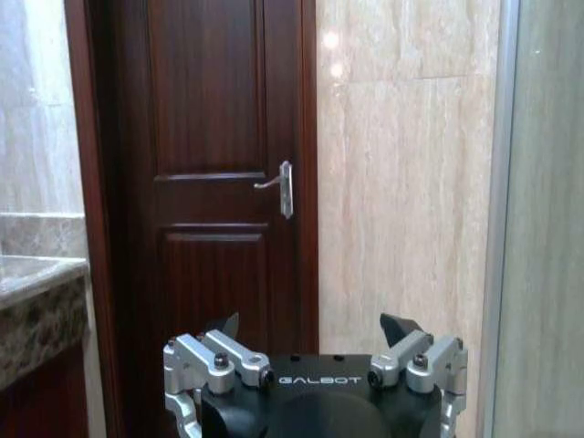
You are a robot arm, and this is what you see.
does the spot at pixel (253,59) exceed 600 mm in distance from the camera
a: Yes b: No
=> a: Yes
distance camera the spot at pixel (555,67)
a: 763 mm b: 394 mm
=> a: 763 mm
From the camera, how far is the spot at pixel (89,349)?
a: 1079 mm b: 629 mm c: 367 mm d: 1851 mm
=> a: 1079 mm
